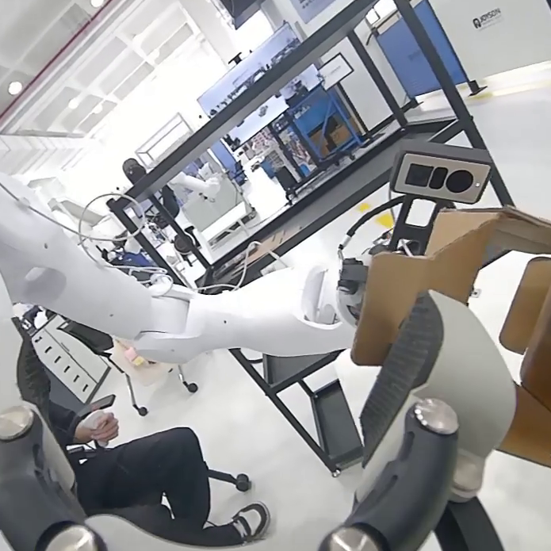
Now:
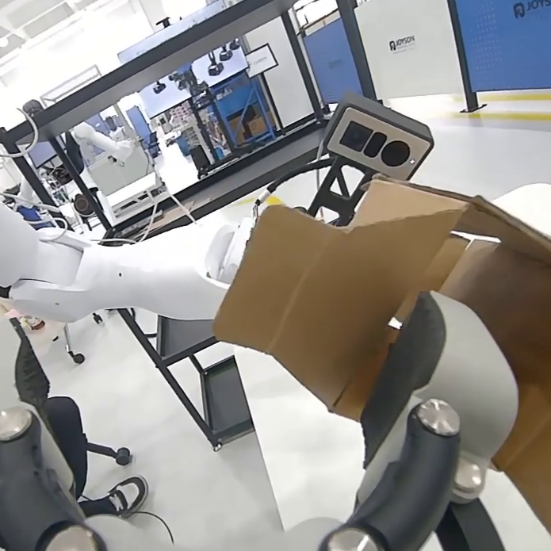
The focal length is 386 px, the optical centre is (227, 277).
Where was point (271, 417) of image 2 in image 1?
hidden
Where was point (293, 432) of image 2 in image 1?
hidden
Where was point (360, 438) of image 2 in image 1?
hidden
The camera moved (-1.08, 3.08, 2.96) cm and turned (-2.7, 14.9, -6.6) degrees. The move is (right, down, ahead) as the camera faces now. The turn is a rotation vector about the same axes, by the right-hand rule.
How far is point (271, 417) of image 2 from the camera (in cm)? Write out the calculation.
Match in image 1: hidden, so can't triangulate
Depth by eye ≈ 47.8 cm
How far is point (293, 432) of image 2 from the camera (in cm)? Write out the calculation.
Match in image 1: hidden, so can't triangulate
Depth by eye ≈ 44.5 cm
